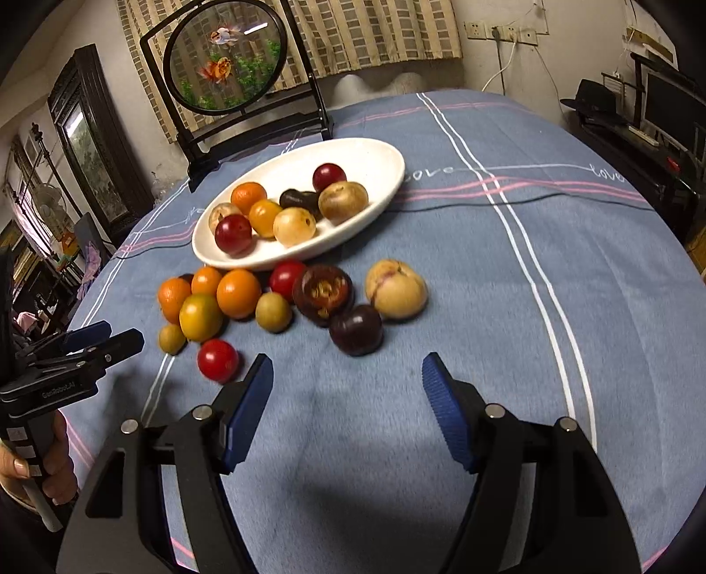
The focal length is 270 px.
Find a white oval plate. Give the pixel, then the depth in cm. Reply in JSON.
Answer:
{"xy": [379, 163], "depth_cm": 29.8}

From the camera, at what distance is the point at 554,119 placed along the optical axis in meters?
0.827

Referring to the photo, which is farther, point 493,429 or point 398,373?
point 398,373

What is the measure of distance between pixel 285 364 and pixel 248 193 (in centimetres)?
21.5

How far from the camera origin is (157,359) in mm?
205

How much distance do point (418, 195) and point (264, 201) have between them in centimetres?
15.3

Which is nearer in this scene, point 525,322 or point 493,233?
point 525,322

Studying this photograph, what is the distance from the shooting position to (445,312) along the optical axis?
0.167 metres

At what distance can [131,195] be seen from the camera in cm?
114.2

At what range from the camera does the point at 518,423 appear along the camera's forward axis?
63 mm

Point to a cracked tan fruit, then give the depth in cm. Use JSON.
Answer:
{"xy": [396, 289], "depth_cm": 15.5}

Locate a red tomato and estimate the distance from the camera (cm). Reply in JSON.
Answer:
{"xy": [218, 360], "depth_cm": 15.9}

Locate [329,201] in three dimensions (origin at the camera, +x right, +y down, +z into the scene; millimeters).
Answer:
(-21, -75, 232)

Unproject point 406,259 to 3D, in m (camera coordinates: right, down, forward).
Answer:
(0.041, -0.021, 0.204)

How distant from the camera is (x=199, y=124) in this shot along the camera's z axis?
0.984 meters

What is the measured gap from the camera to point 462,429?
0.226 feet

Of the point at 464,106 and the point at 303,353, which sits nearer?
the point at 303,353

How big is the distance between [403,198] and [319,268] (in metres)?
0.130

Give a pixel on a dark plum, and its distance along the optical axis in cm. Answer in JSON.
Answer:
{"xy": [355, 329], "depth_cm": 15.3}

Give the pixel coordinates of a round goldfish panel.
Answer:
[226, 61]

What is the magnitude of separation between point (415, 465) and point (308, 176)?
34.8 cm

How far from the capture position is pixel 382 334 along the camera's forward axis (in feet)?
0.528
